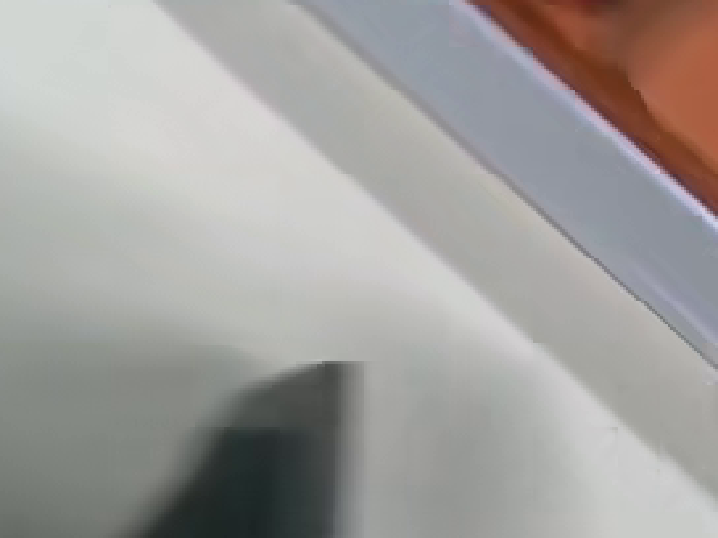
### distance from camera to the spot at pixel (666, 17), in cm?
Approx. 17 centimetres.

### Depth of the spot at pixel (516, 465) from the viewer, in cm?
Approx. 13 centimetres.

### I need to know which of the spot at pixel (183, 133) and the spot at pixel (241, 454) is farther from the camera.
The spot at pixel (183, 133).

### Judge whether the spot at pixel (645, 452) lies more than 30 centimetres away from the camera.
Nope.

